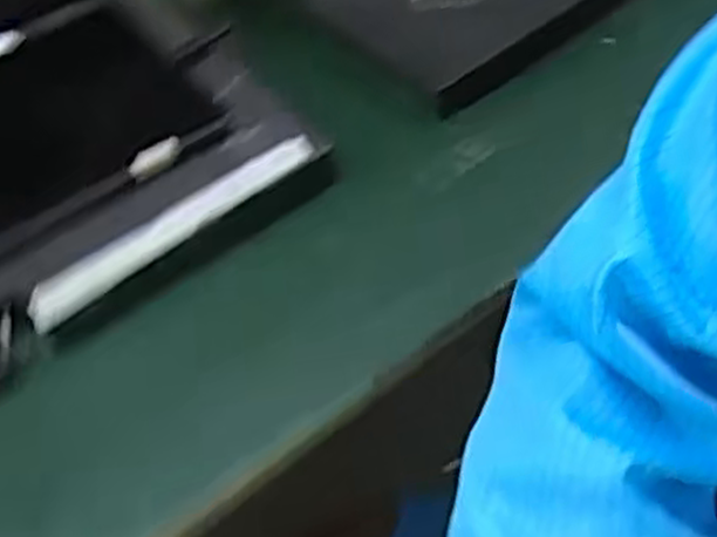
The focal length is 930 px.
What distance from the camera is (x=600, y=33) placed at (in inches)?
23.83

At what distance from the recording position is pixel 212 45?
61.5 cm

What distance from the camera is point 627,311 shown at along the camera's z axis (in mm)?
358

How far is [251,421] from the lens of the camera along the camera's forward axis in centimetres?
54.0

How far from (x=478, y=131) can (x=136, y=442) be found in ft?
0.873

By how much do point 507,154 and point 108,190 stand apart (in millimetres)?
232

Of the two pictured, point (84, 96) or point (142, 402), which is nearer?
point (142, 402)

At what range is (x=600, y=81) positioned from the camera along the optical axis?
23.27 inches

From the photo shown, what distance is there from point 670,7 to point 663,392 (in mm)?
355

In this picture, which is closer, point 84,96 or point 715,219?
point 715,219

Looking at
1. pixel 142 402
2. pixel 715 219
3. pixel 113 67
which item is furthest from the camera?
pixel 113 67

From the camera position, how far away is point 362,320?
0.545 metres

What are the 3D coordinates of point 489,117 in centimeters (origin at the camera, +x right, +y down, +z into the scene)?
(8.2, -9.5, 57.9)

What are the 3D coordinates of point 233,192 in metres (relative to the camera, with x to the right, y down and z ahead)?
(-0.070, -0.043, 0.537)

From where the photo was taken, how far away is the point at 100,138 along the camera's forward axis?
28.65 inches

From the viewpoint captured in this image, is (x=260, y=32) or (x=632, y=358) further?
(x=260, y=32)

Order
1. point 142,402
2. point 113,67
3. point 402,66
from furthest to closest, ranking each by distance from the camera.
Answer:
point 113,67 → point 402,66 → point 142,402

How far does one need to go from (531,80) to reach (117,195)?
264mm

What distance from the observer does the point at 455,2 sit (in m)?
0.625

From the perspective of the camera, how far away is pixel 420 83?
590mm

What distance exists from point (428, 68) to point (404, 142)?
0.197 ft

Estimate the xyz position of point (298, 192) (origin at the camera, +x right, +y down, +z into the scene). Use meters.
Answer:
(-0.034, -0.044, 0.545)

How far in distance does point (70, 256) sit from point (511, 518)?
0.962 ft
